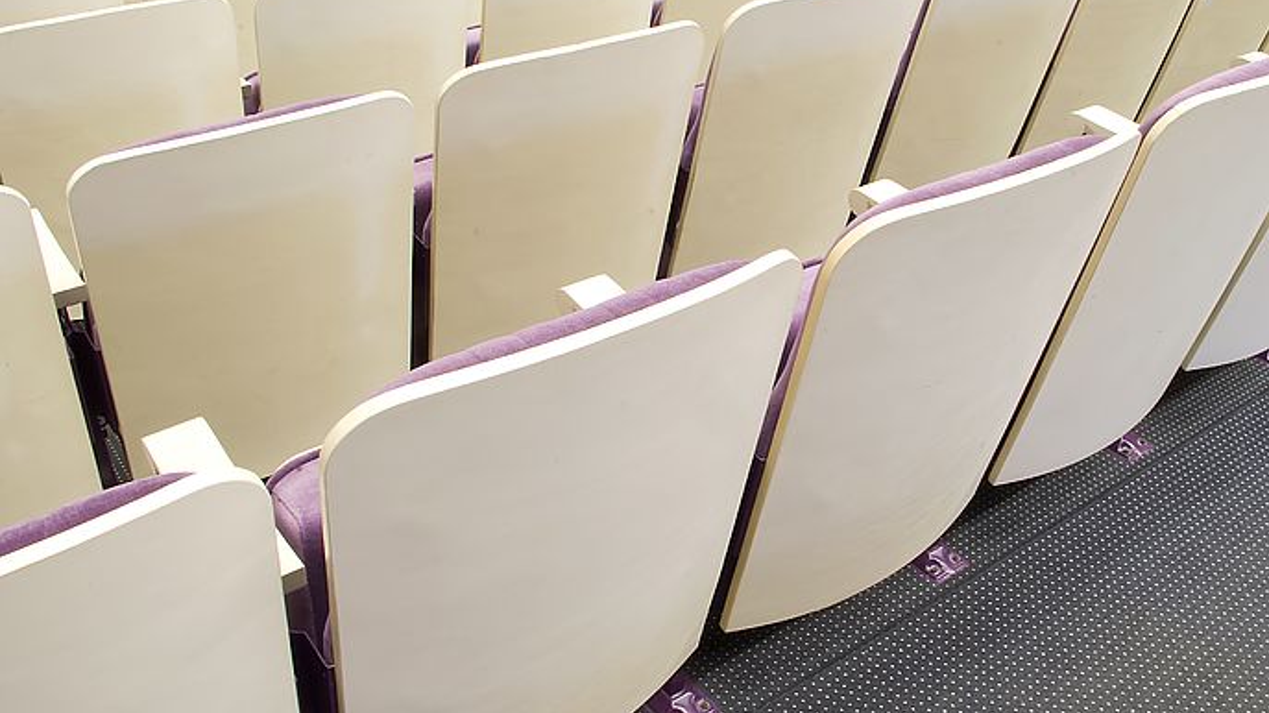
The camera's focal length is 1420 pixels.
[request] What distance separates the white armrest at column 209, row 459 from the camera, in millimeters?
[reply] 1493 millimeters
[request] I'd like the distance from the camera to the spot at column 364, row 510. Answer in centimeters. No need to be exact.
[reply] 136 centimeters
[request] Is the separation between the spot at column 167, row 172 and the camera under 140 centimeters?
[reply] nope
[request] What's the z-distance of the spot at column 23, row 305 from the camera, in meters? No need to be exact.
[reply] 1.69 meters
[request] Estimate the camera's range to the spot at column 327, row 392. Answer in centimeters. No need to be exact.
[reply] 223 centimeters
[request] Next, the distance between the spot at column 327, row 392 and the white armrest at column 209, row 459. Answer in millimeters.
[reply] 749 millimeters
